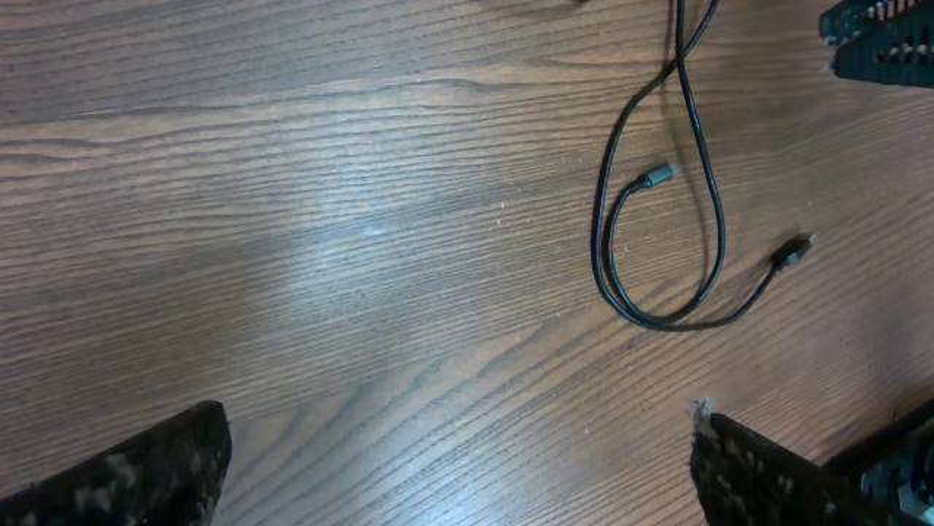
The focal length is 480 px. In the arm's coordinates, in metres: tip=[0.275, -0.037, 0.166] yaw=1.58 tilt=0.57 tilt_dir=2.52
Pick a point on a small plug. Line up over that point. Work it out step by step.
Small plug: at (790, 254)
Going straight down, the gripper lands at: (352, 322)
Gap right in the picture ≈ 0.342 m
Gap up in the picture ≈ 0.042 m
Picture right, in the arm's axes = (cos(yaw), sin(yaw)) = (cos(1.58), sin(1.58)) = (-0.009, 1.000)
Picture up, in the arm's axes = (-sin(yaw), cos(yaw)) = (-1.000, -0.009)
Move = gap right × picture right + gap up × picture up = 0.342 × (-0.009, 1.000) + 0.042 × (-1.000, -0.009) = (-0.045, 0.342) m
Target = tip + move = (0.275, -0.037) + (-0.045, 0.342) = (0.230, 0.305) m
Distance to move = √((-0.045)² + 0.342²) = 0.345 m
Lined up already (within 0.02 m)? 0.345 ≥ 0.02, so no
